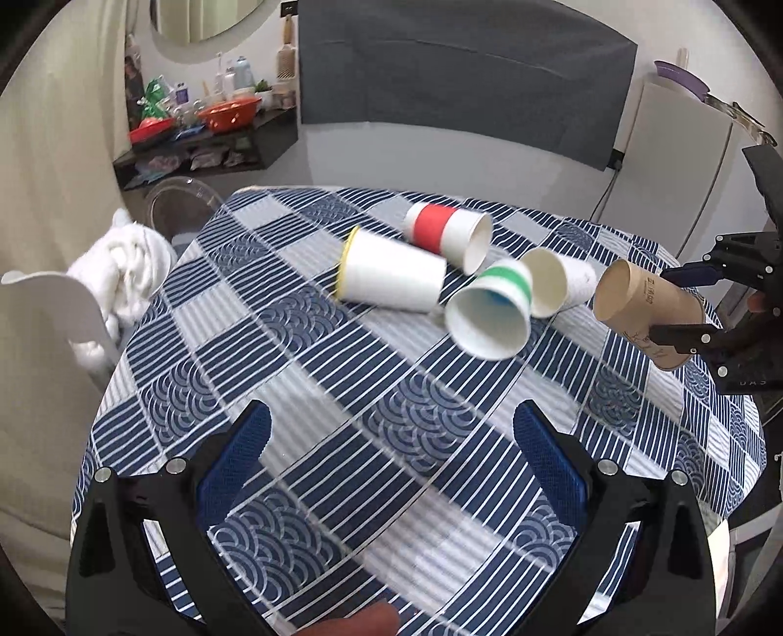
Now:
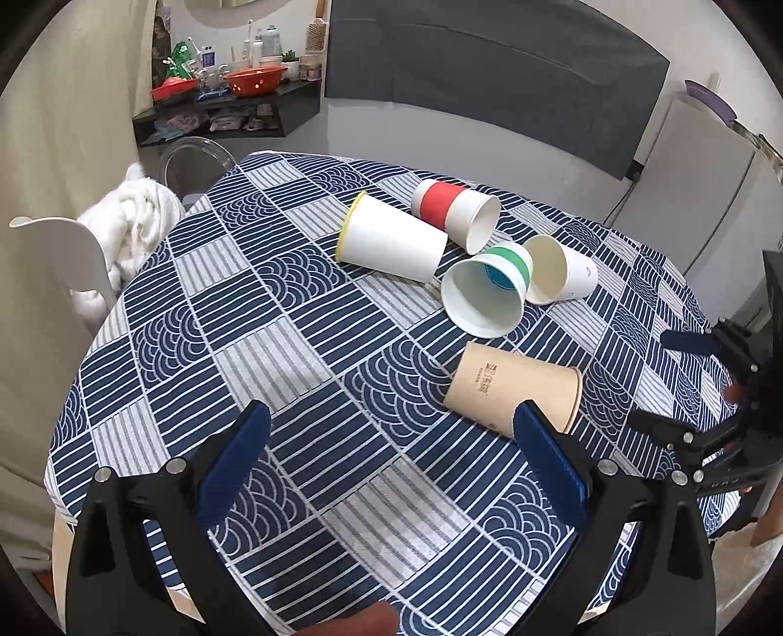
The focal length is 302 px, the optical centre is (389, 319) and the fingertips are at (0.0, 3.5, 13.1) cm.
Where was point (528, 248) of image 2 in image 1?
[525, 262]
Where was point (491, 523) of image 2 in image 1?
[521, 538]
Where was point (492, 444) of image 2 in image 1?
[512, 464]
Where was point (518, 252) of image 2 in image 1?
[516, 269]
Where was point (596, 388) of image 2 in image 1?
[607, 391]
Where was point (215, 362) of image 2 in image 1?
[229, 416]
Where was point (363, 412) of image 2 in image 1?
[384, 450]
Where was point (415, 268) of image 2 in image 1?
[417, 298]
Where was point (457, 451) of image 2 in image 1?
[480, 475]
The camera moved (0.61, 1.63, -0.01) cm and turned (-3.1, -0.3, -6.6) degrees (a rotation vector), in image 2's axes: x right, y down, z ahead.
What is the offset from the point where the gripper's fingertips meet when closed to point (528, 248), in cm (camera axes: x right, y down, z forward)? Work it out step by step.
Match in image 1: (525, 262)
Lens distortion: too large to triangulate
Depth by eye: about 29.1 cm
Right of the camera: about 14.8 cm
Down from the camera: about -7.5 cm
From the fingertips = (right, down, depth) - fingertips = (14.8, -7.5, 29.1) - (0.0, 3.5, 13.1) = (14.8, -11.0, 16.0) cm
Would the fingertips close on that exact spot? no
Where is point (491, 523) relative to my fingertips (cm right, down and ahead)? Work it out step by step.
Match in image 1: (521, 538)
Lens distortion: too large to triangulate
Depth by eye: about 16.7 cm
Right of the camera: about 7.1 cm
Down from the camera: about 14.3 cm
From the fingertips = (right, down, depth) - fingertips = (7.1, 14.3, 16.7) - (0.0, 3.5, 13.1) = (7.1, 10.8, 3.6) cm
Would the fingertips close on that exact spot? no
